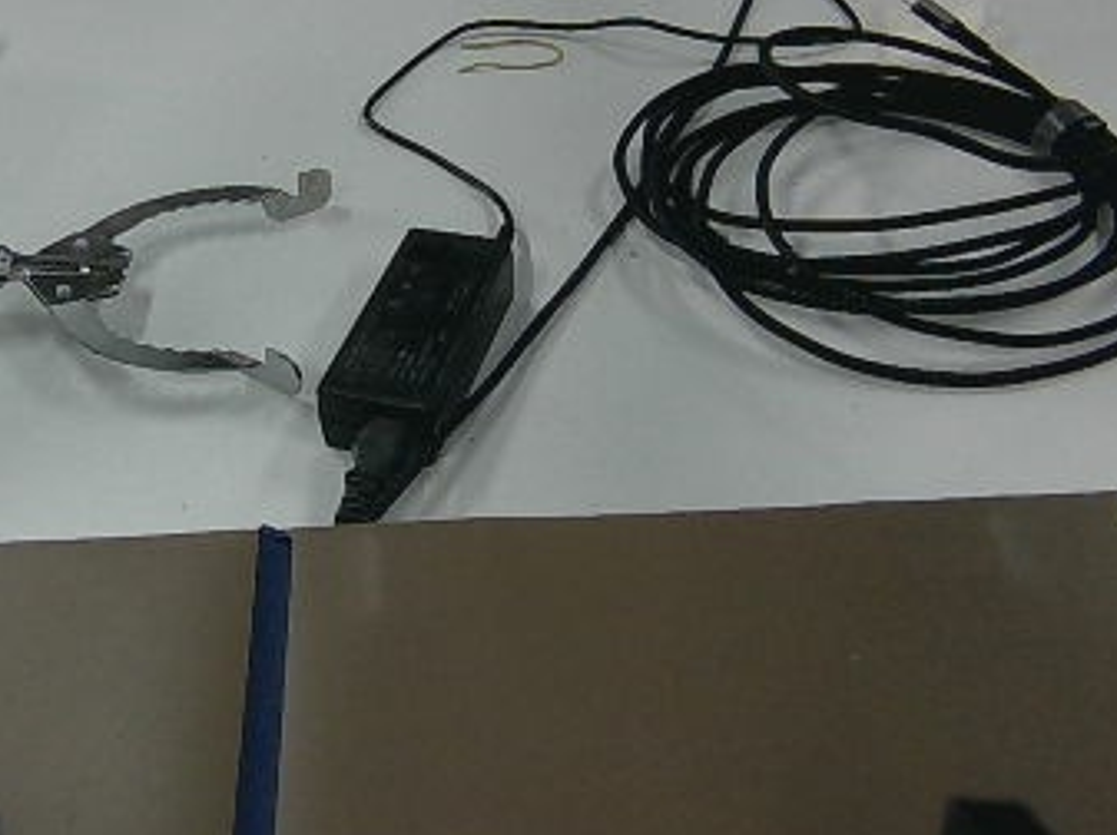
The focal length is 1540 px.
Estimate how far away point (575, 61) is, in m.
0.791
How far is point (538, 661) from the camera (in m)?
0.396
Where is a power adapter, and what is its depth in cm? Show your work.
Location: (402, 369)
Edge pixels: (346, 341), (461, 398)
Apparent span = √((461 - 346)² + (398 - 341)²) = 128 px
Physical span ≈ 5.0 cm
Depth = focal length × physical span / apparent span = 1540 × 5.0 / 128 = 60.2 cm
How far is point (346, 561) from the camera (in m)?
0.430
